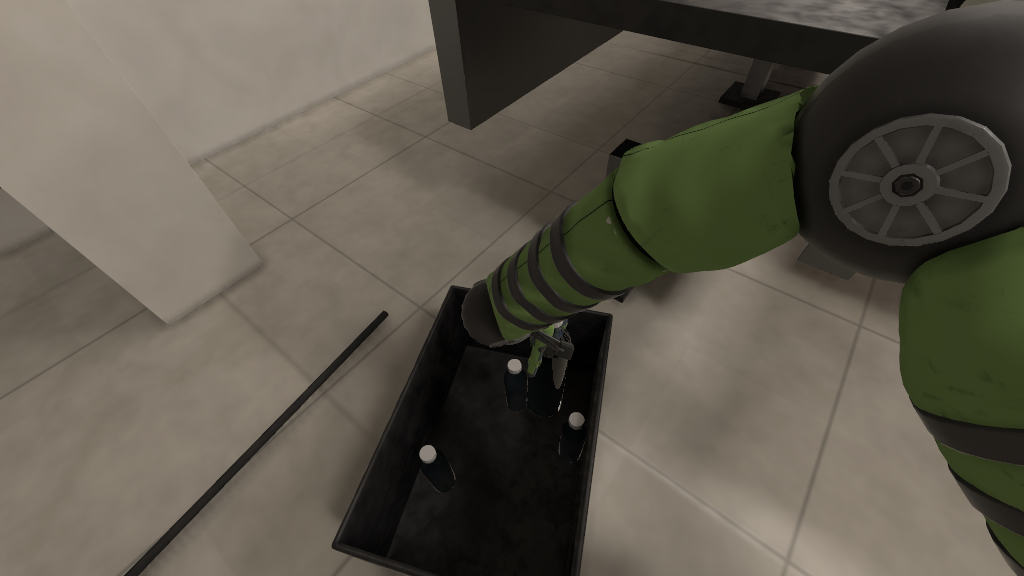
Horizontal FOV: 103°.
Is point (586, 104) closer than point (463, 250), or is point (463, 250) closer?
point (463, 250)

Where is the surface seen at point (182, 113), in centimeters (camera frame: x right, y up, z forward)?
(-156.3, 82.8, 193.0)

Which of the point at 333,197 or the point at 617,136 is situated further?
the point at 617,136

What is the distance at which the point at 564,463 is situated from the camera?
1062 mm

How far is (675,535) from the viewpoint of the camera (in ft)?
3.153

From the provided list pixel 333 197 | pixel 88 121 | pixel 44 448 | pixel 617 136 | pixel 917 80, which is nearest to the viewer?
pixel 917 80

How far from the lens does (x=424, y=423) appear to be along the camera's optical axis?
3.424ft

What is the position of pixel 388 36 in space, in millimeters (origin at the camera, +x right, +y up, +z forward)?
(-780, 1589, 2571)

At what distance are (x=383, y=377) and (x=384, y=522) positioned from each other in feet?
1.453

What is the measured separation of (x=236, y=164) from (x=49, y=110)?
112.7 cm

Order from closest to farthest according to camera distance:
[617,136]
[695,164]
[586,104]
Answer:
1. [695,164]
2. [617,136]
3. [586,104]

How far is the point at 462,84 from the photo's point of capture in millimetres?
1177

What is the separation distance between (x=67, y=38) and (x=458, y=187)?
1207mm

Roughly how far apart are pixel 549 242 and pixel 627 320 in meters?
1.114

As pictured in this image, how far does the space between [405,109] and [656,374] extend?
6.548 feet

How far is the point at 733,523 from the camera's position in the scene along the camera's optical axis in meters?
0.972

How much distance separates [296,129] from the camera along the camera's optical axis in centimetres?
224.0

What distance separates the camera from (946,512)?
3.182 feet

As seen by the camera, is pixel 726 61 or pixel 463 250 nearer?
pixel 463 250

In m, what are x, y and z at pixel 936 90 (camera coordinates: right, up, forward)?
(0.134, 0.062, 0.129)

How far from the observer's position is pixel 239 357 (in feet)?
4.330

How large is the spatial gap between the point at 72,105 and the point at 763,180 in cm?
149.1

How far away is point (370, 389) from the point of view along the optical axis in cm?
123.0
